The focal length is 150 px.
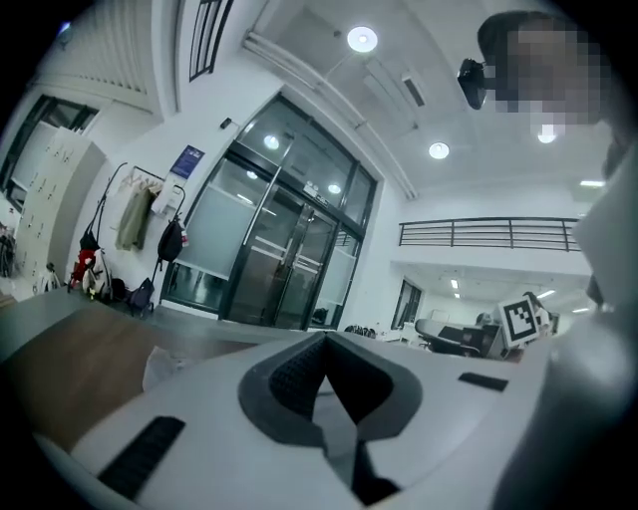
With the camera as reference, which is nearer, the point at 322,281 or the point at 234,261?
the point at 234,261

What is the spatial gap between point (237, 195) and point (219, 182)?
35.3 centimetres

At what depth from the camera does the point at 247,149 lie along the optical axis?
6.699 ft

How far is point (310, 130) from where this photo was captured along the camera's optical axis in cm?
284.7

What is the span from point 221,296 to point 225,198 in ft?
5.039

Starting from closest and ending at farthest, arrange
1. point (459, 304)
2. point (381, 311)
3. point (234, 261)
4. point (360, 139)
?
1. point (234, 261)
2. point (360, 139)
3. point (381, 311)
4. point (459, 304)

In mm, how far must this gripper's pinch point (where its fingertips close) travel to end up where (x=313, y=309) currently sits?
3064

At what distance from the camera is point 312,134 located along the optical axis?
288.8 cm

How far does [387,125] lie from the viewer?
2.960 m

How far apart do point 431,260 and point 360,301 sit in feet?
6.948

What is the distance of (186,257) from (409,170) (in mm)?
5880

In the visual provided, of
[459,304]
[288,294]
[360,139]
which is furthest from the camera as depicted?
[459,304]

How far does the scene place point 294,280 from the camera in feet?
9.120

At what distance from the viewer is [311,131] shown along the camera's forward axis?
112.49 inches

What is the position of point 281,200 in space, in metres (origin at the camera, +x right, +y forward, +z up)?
(-0.722, 2.544, 1.000)

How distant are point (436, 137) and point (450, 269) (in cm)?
351.3

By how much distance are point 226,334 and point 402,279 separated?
5019 mm

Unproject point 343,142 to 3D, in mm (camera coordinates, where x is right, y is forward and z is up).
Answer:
(534, 3256, 2877)

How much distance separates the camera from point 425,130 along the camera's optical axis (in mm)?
2638

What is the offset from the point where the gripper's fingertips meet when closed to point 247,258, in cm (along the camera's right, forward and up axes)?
(-119.8, 215.6, 2.4)

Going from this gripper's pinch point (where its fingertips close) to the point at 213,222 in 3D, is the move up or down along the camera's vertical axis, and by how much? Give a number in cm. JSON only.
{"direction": "up", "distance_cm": 56.8}

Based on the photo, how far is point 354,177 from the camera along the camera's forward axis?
3.575 metres

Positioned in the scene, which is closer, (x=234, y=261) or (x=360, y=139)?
(x=234, y=261)

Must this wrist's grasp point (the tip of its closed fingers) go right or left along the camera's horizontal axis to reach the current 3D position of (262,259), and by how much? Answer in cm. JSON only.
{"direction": "left", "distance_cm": 100.0}

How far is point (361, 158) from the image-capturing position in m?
3.571

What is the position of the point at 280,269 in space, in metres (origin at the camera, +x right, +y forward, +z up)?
(-0.736, 2.610, -0.227)
